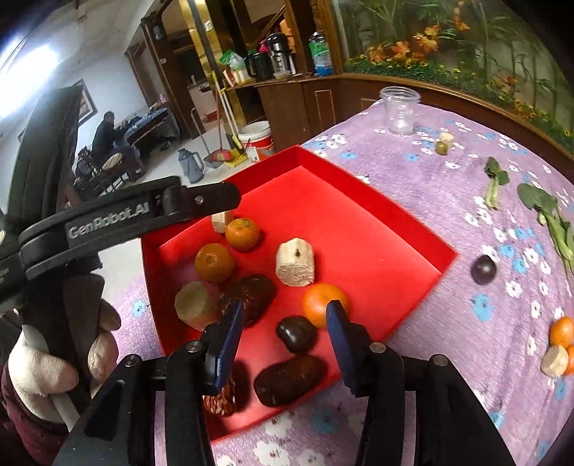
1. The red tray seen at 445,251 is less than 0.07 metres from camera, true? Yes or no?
no
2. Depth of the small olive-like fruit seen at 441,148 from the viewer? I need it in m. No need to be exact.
The depth is 0.27 metres.
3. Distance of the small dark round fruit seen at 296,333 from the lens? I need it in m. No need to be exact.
It's 0.14 metres away.
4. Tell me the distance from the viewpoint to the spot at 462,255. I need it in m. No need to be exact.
Depth: 0.17 metres.
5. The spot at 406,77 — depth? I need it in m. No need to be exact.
Somewhere near 0.79 metres.
